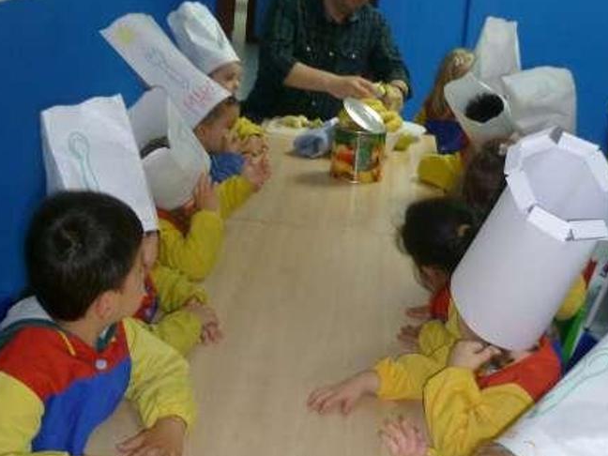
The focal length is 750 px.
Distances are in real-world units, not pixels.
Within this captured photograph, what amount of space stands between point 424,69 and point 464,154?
1680 mm

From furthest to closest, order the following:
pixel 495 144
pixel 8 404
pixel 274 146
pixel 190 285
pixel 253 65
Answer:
1. pixel 253 65
2. pixel 274 146
3. pixel 495 144
4. pixel 190 285
5. pixel 8 404

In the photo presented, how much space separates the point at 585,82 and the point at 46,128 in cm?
283

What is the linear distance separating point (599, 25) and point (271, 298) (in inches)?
102

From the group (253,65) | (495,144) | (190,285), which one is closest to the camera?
(190,285)

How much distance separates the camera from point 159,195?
1.18m

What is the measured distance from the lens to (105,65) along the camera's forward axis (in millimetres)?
1849

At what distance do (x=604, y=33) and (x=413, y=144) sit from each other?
1.74m

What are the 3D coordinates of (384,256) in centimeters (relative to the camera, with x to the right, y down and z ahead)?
(14, 5, 129)

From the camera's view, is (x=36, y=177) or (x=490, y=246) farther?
(x=36, y=177)

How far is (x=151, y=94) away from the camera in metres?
1.17

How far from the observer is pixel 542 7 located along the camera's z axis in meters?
3.11

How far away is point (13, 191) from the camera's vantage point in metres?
1.40

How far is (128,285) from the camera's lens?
0.84 m

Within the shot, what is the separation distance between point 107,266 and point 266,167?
82 cm

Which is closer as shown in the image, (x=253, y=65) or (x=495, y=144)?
(x=495, y=144)

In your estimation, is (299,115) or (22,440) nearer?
(22,440)

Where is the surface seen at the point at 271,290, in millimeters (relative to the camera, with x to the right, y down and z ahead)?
(-49, 95, 1138)

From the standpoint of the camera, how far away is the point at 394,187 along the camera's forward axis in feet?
5.28

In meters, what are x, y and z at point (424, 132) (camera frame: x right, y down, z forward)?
(0.32, -0.25, 1.96)

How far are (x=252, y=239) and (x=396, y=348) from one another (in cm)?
40

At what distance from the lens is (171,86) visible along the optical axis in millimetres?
1312

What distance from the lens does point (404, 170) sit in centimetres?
171
